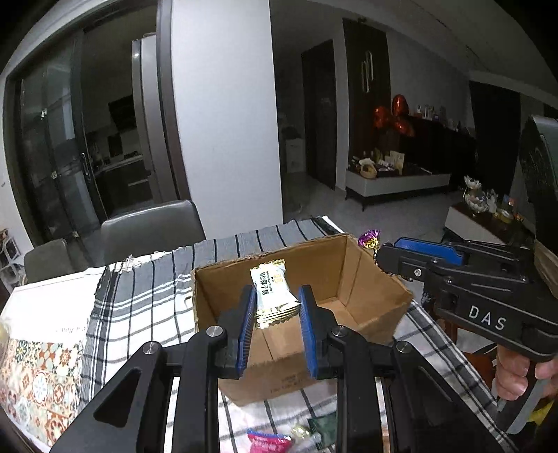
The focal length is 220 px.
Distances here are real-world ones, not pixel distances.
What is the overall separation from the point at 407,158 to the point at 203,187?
2.489 metres

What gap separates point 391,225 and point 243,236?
1854 millimetres

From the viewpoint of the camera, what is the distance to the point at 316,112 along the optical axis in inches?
104.99

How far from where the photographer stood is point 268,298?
0.413ft

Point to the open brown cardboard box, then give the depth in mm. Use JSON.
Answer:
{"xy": [317, 276], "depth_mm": 336}

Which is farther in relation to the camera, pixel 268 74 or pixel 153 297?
pixel 268 74

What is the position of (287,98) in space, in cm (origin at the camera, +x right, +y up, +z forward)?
(17.5, 224.4, 295.6)

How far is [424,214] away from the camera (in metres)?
2.109

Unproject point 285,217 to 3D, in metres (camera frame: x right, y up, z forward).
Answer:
(0.071, 0.160, 1.751)

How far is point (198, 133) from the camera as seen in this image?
107.1cm

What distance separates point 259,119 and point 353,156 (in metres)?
1.505

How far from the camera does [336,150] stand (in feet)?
8.208

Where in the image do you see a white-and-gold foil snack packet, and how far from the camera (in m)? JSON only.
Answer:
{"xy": [274, 298], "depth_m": 0.126}

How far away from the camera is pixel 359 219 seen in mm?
2099

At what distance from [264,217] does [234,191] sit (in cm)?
29.6

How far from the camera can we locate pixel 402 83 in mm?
1878

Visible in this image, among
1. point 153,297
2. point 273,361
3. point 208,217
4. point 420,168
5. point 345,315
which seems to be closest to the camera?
point 273,361

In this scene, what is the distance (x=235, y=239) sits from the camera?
595 mm

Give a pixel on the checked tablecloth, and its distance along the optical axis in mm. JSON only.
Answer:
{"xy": [140, 307], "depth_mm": 388}

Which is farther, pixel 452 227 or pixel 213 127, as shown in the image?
pixel 452 227
